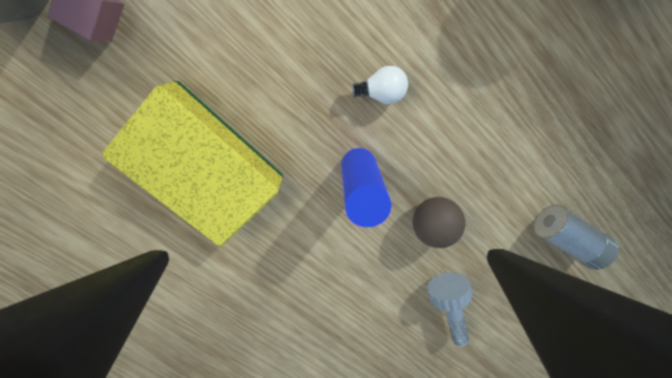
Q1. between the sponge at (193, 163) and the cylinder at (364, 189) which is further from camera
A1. the sponge

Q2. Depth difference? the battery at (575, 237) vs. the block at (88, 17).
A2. 6.4 cm

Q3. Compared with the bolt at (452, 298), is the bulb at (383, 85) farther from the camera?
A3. no

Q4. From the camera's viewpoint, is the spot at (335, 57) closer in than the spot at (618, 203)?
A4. yes

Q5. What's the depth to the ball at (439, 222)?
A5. 28.3 cm

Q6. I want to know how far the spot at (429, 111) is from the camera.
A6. 28.9 cm

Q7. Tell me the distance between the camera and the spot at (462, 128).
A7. 29.5 cm

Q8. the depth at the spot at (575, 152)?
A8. 30.5 cm

